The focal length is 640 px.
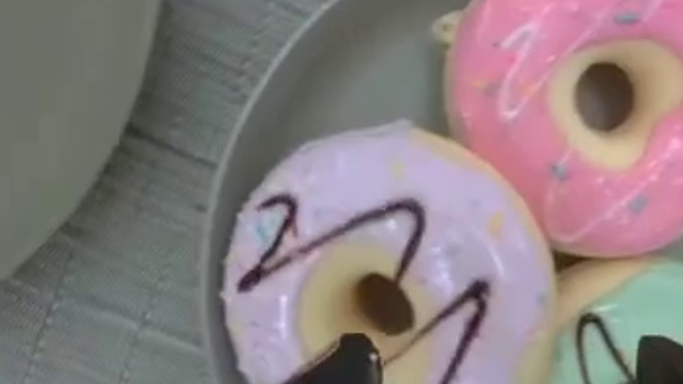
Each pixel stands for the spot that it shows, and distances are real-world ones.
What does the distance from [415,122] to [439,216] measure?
0.051 m

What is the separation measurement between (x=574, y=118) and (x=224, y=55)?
97mm

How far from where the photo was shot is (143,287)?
189 millimetres

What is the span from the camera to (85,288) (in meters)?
0.190

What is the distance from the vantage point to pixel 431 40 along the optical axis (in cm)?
17.6

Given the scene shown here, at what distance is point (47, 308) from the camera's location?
19.1 centimetres

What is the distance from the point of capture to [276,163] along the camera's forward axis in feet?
0.570

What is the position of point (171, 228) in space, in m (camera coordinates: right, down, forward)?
(-0.047, 0.011, 0.189)

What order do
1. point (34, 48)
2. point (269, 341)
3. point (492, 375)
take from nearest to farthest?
1. point (492, 375)
2. point (269, 341)
3. point (34, 48)

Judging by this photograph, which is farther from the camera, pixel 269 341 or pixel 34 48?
pixel 34 48

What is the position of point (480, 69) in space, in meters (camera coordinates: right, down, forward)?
(0.034, -0.030, 0.154)

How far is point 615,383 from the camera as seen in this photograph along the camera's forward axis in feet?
0.493

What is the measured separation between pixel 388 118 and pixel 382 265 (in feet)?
0.172

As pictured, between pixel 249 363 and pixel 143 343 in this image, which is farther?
pixel 143 343

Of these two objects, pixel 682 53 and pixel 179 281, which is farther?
pixel 179 281

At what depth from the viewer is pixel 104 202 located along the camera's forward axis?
0.189 metres

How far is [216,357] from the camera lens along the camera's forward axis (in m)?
0.165

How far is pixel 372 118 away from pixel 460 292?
63 mm

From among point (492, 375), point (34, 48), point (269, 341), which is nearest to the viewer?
point (492, 375)

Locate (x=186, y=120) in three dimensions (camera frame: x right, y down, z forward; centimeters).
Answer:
(-4.2, -1.9, 18.8)

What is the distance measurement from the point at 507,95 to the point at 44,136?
0.394 ft

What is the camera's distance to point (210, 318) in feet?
0.544
